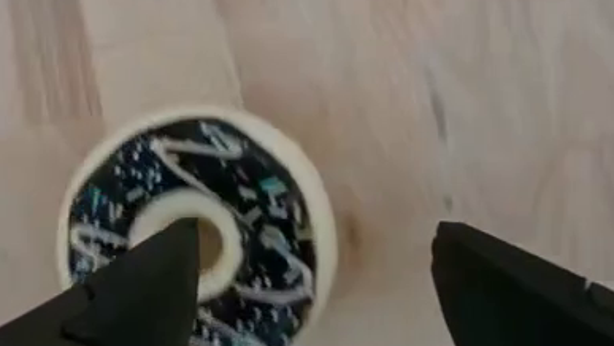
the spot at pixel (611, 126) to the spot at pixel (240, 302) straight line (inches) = 5.0
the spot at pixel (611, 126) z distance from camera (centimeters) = 16.8
